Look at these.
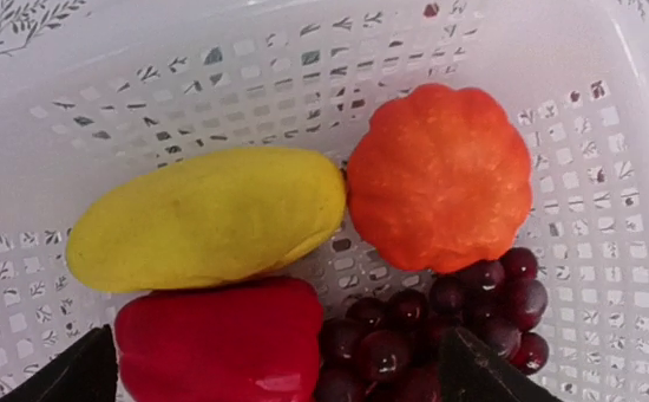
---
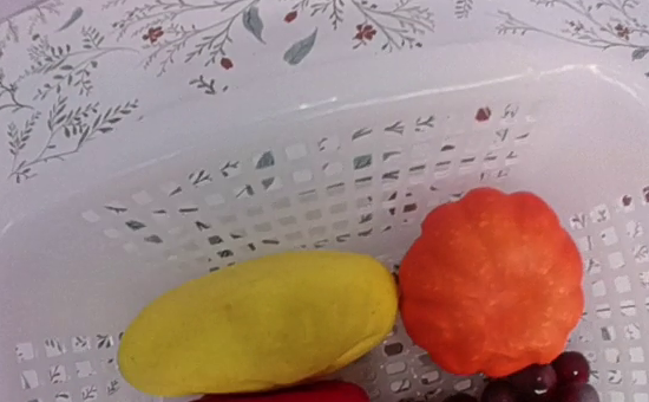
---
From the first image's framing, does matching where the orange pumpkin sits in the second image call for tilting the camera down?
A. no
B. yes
A
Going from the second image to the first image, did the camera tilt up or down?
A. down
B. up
A
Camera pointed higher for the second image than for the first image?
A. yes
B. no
A
